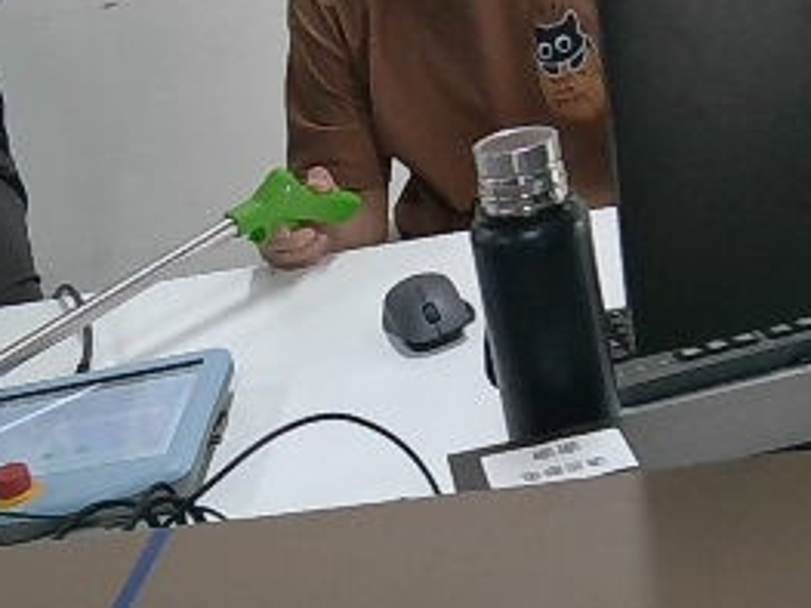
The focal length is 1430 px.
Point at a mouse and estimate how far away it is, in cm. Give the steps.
Location: (427, 316)
Edges: (383, 334), (460, 295)
Apparent span = √((460 − 383)² + (334 − 295)²) = 86 px
Physical span ≈ 7.0 cm
Distance from the camera = focal length × physical span ÷ apparent span = 1430 × 7.0 ÷ 86 = 116.4 cm
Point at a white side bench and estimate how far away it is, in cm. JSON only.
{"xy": [266, 387], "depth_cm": 115.2}
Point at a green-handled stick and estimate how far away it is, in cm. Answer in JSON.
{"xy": [297, 205], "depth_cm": 132.5}
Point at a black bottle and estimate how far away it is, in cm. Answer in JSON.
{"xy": [538, 276], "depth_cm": 81.3}
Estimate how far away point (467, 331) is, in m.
1.154
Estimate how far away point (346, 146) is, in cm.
165.5
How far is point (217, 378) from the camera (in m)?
1.109
